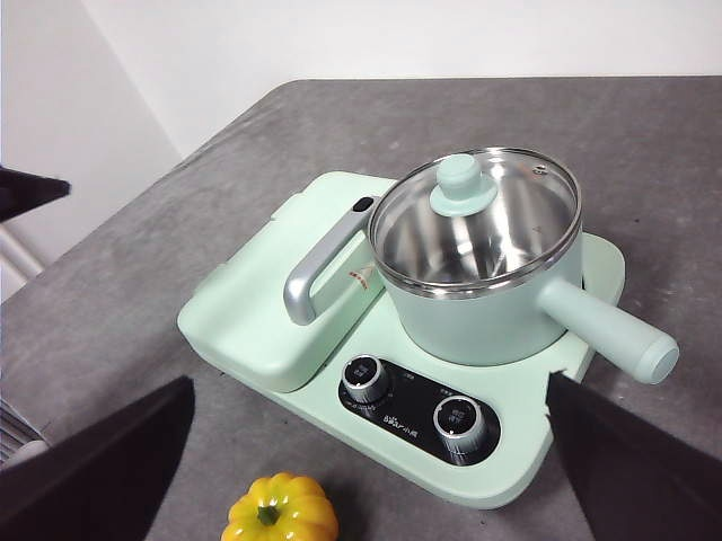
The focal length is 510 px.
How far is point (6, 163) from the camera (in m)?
1.28
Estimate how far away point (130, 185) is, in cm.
154.0
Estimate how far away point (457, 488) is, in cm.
32.9
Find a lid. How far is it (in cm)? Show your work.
Position in the image: (482, 219)
Endpoints: (375, 252), (579, 191)
Size in the image = √((579 − 375)² + (252 − 191)²) = 213 px
Physical size ≈ 15.2 cm
Depth = focal length × physical size ÷ size in the image = 510 × 15.2 ÷ 213 = 36.4 cm
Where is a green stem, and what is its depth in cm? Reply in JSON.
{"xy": [269, 513], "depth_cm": 35.7}
